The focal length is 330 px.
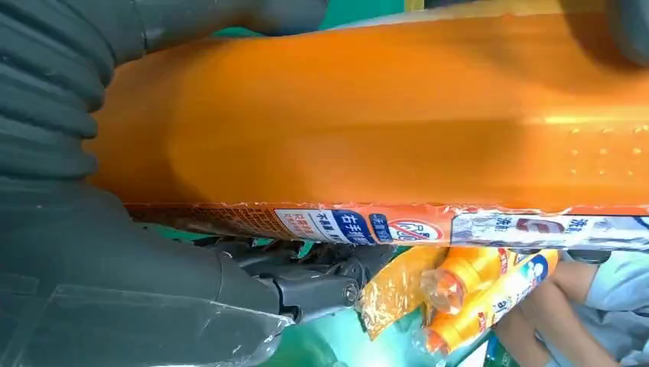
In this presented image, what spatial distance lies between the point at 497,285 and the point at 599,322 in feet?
1.174

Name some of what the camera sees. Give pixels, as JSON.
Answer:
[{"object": "bottle", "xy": [382, 115]}]

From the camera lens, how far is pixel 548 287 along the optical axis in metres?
0.631

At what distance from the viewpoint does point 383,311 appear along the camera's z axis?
0.439m

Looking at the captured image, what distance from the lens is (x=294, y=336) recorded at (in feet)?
1.228

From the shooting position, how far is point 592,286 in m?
0.634

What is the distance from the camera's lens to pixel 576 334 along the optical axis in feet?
1.971

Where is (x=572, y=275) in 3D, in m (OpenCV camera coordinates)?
(0.478, 0.174, 0.635)

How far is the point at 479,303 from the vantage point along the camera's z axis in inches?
19.30

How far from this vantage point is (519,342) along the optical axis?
685 millimetres

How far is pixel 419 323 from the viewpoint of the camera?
0.528 meters

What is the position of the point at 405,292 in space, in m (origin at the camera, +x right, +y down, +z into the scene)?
(0.109, 0.146, 0.450)
